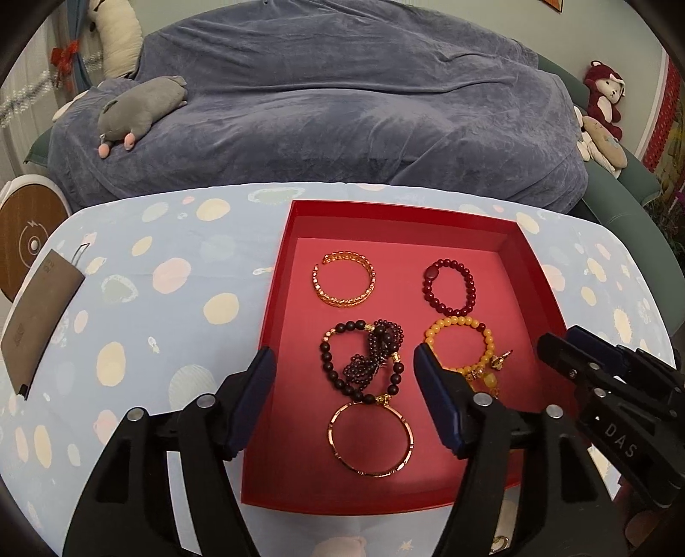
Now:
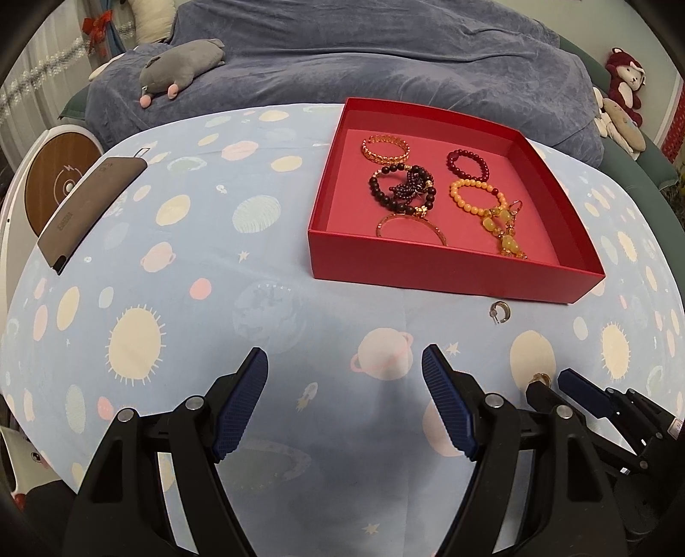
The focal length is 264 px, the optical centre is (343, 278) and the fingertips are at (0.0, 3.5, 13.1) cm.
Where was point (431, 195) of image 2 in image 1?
[397, 374]
